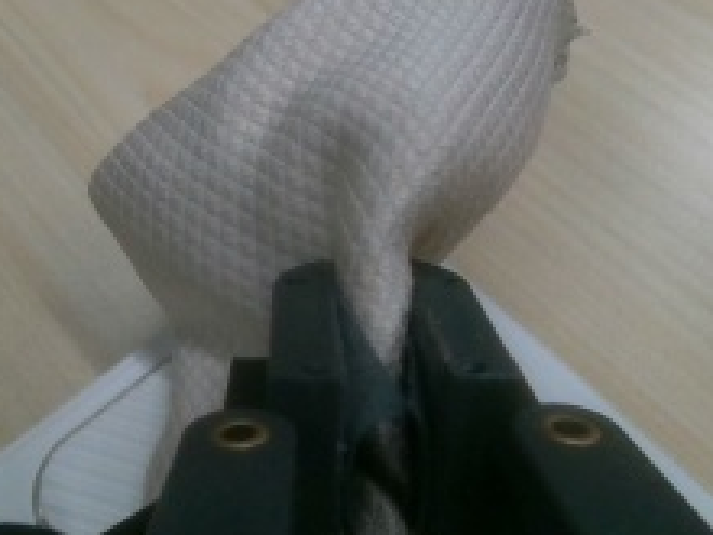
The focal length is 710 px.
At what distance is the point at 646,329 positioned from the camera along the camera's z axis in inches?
6.92

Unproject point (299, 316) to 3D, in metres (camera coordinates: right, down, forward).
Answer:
(-0.007, 0.006, 0.084)

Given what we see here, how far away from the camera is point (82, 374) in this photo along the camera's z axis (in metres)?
0.14

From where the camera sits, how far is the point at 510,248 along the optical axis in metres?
0.18

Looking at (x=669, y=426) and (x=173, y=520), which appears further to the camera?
(x=669, y=426)

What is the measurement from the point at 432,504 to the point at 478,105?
53 mm

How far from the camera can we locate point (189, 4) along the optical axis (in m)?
0.21

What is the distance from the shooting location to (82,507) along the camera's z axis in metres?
0.11

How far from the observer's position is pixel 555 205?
193 mm

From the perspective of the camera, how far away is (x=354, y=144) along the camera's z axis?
93 millimetres

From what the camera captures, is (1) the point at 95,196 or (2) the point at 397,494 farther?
(1) the point at 95,196

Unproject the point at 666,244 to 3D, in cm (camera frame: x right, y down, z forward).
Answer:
(8.1, -0.6, 19.1)

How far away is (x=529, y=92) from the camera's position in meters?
0.10

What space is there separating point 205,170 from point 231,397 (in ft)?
0.12

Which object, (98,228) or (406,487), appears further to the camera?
(98,228)

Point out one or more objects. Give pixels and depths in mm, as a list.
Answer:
- waffle-textured cloth [345, 176]: 94 mm

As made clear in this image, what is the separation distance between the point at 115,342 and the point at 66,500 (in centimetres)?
4.4
